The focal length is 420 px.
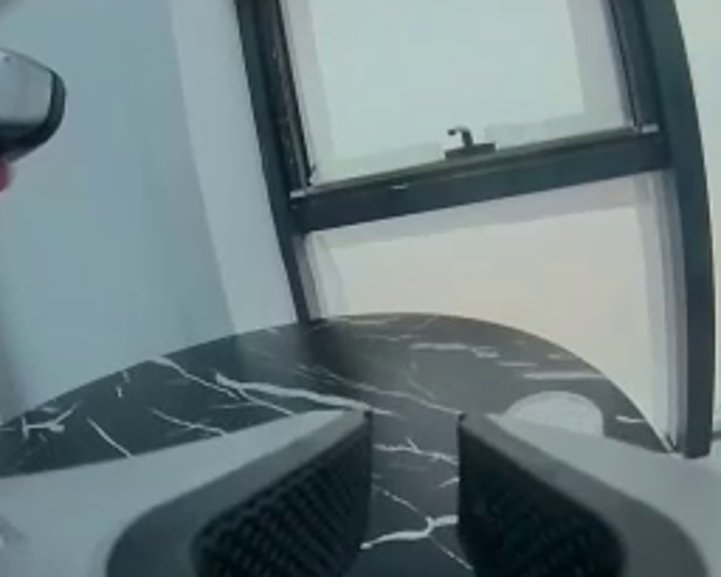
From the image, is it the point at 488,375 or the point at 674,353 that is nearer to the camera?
the point at 488,375

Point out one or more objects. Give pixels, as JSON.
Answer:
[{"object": "container", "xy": [556, 412]}]

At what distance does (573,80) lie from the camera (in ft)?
2.72

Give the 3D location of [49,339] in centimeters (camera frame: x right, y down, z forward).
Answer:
(-75.2, 14.8, 95.0)

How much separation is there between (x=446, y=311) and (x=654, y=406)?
0.66 metres

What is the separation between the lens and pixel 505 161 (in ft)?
2.85

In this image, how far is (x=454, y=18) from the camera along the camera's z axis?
0.84 metres

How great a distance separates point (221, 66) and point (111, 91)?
0.23 metres

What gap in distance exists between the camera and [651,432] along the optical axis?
27.9 centimetres

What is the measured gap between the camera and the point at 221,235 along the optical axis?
0.77 meters

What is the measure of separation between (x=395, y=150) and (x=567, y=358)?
705 millimetres

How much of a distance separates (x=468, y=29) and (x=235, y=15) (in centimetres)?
55.6

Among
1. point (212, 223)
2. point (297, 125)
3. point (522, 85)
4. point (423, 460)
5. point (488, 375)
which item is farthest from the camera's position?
point (297, 125)

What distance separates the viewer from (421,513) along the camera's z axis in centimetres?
29.2

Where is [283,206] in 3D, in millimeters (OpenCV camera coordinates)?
(-182, -185, 975)

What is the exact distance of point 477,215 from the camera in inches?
37.92

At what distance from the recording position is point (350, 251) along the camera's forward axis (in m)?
1.06

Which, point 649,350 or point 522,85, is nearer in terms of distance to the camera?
point 522,85
